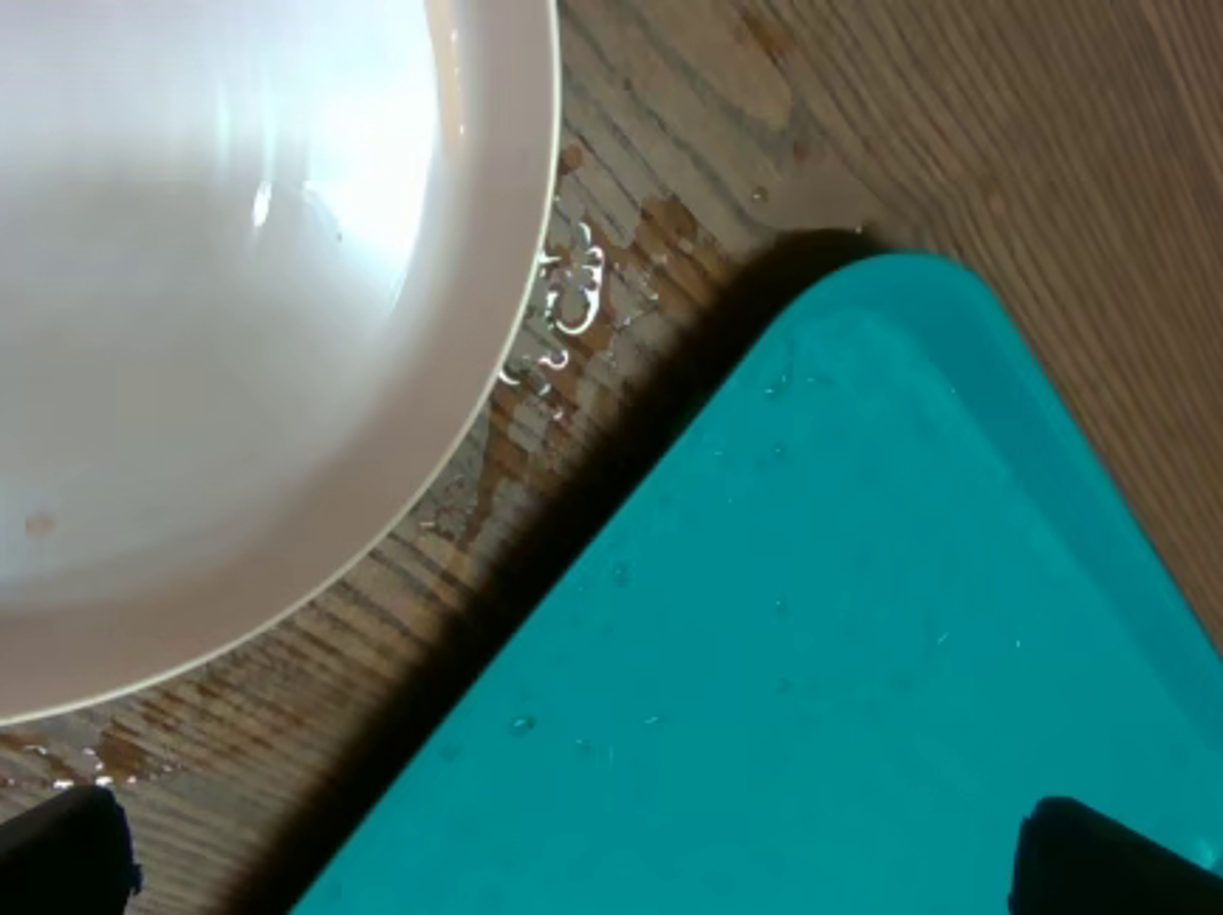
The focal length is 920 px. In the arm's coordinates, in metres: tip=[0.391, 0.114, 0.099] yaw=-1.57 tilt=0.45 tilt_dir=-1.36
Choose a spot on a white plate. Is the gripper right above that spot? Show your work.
White plate: at (100, 244)
Going straight down, the gripper lands at: (375, 551)
Offset right in the image ~ -0.037 m
Offset up in the image ~ 0.052 m
Image right, in the arm's axes = (cos(yaw), sin(yaw)) = (cos(-1.57), sin(-1.57)) = (0.001, -1.000)
Image up, in the arm's axes = (-sin(yaw), cos(yaw)) = (1.000, 0.001)
Move = offset right * image right + offset up * image up = -0.037 * (0.001, -1.000) + 0.052 * (1.000, 0.001) = (0.052, 0.037) m
New position = tip + move = (0.391, 0.114) + (0.052, 0.037) = (0.443, 0.151) m
Distance to move = sqrt(0.052**2 + 0.037**2) = 0.064 m
Lined up (within 0.02 m)? 0.064 >= 0.02, so no
